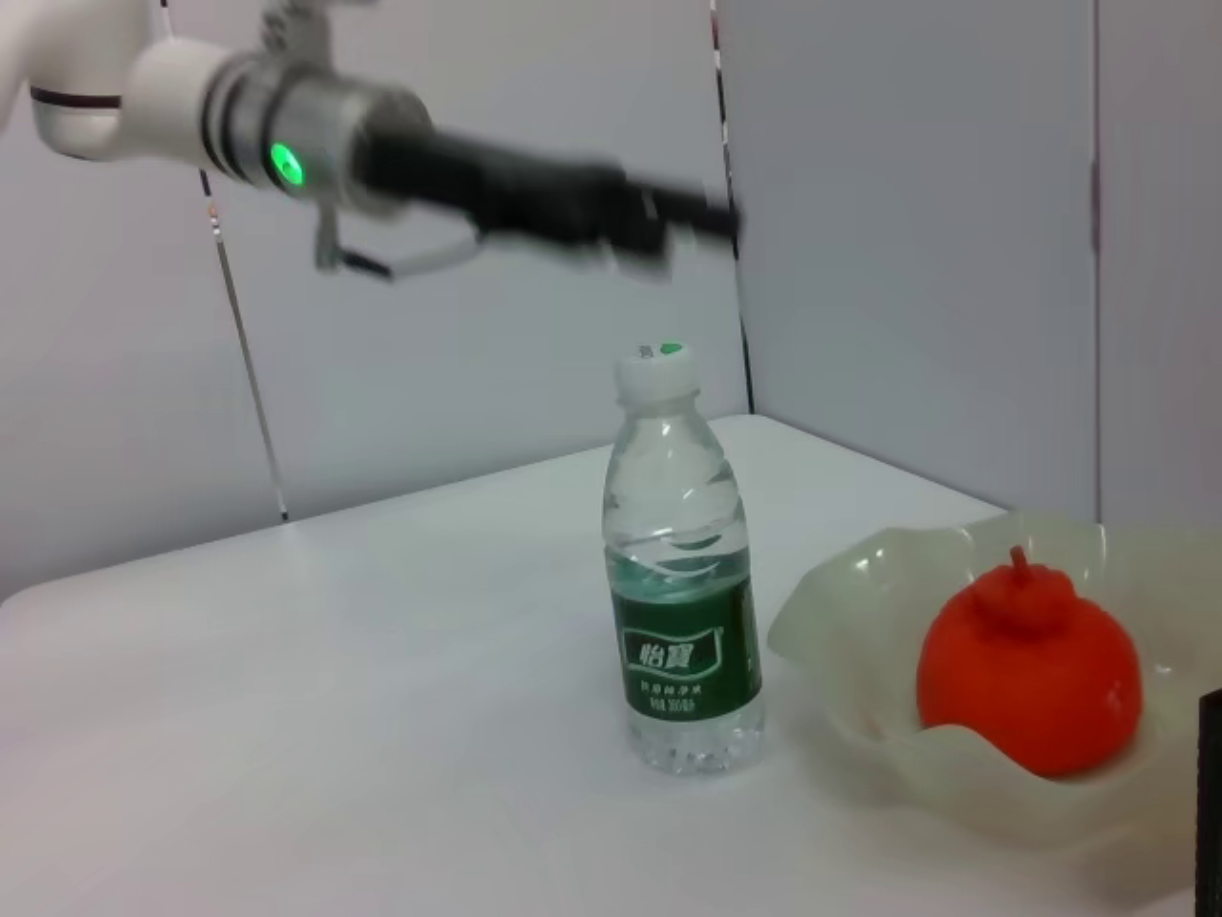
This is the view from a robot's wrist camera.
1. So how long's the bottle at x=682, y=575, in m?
It measures roughly 0.176 meters.
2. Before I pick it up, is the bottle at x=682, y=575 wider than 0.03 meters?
yes
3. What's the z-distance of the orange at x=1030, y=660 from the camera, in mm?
Roughly 446 millimeters from the viewpoint.
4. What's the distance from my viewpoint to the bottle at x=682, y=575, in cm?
45.3 centimeters from the camera.
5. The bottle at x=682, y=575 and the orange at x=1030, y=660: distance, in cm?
It comes to 13.6 centimeters.
